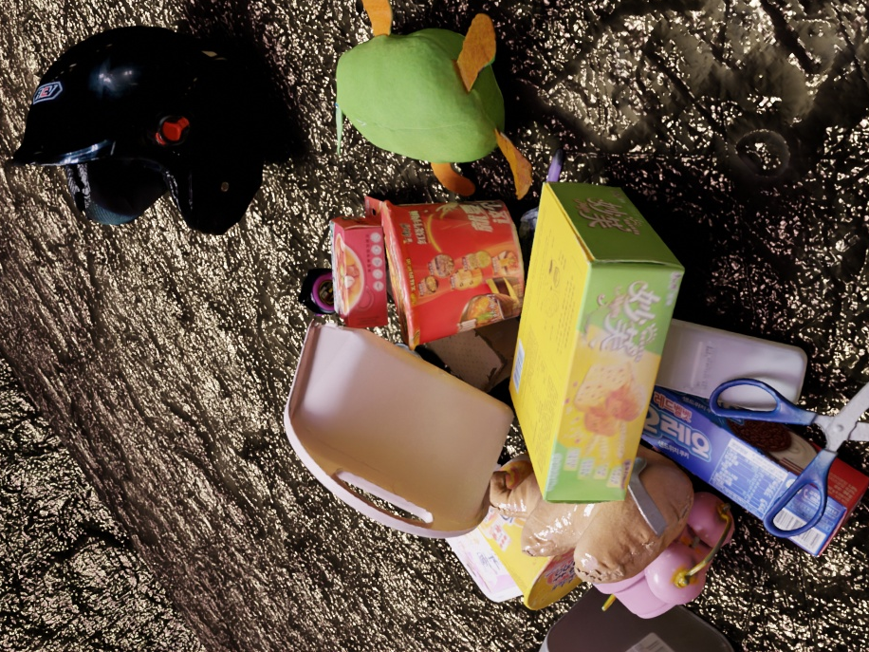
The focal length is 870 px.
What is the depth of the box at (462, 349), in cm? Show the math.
Edge pixels: (389, 290), (518, 329)
Physical size ≈ 13.8 cm
Apparent size = √((518 - 389)² + (329 - 290)²) = 135 px
Distance from the camera = focal length × physical size / apparent size = 870 × 13.8 / 135 = 88.9 cm
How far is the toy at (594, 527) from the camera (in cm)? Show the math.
Edge pixels: (491, 506), (693, 489)
Physical size ≈ 18.1 cm
Apparent size = √((693 - 491)² + (506 - 489)²) = 203 px
Distance from the camera = focal length × physical size / apparent size = 870 × 18.1 / 203 = 77.6 cm
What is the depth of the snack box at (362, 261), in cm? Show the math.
Edge pixels: (368, 209), (374, 327)
Physical size ≈ 12.4 cm
Apparent size = √((374 - 368)² + (327 - 209)²) = 118 px
Distance from the camera = focal length × physical size / apparent size = 870 × 12.4 / 118 = 91.4 cm
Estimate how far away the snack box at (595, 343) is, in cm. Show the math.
Edge pixels: (620, 188), (565, 503)
Physical size ≈ 25.2 cm
Apparent size = √((620 - 565)² + (503 - 188)²) = 320 px
Distance from the camera = focal length × physical size / apparent size = 870 × 25.2 / 320 = 68.5 cm
